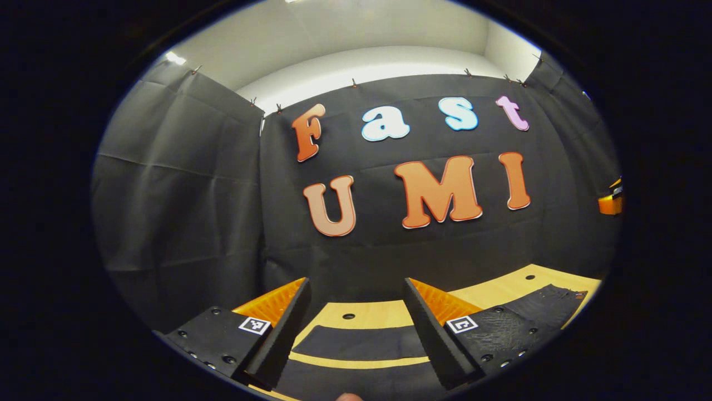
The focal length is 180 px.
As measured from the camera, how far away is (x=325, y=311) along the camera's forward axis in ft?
2.195

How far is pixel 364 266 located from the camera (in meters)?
0.821

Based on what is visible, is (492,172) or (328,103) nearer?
(492,172)

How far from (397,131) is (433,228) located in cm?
57.3

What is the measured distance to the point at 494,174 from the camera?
0.667m

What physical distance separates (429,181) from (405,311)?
2.170ft

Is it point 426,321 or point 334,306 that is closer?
point 426,321

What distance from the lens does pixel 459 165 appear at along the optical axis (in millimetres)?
726

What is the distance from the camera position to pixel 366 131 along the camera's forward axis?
87.7 cm

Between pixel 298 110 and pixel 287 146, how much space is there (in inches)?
12.70

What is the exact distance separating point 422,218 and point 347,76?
1.180 meters

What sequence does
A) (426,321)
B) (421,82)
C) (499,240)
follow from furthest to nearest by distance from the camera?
(421,82) > (499,240) > (426,321)

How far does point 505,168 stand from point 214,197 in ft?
4.693

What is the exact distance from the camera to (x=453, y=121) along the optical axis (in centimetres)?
74.3

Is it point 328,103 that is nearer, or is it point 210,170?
point 210,170

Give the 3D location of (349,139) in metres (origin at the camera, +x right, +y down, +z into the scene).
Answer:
(-0.038, -0.399, 0.906)

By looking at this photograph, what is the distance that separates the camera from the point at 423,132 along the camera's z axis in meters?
0.791

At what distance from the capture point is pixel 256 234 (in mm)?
856

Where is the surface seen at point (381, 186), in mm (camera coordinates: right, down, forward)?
(119, -94, 829)

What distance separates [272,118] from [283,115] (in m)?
0.082

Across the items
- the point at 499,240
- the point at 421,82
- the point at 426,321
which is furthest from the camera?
the point at 421,82

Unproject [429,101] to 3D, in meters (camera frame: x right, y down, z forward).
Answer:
(0.416, -0.663, 0.785)

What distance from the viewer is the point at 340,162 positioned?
910mm
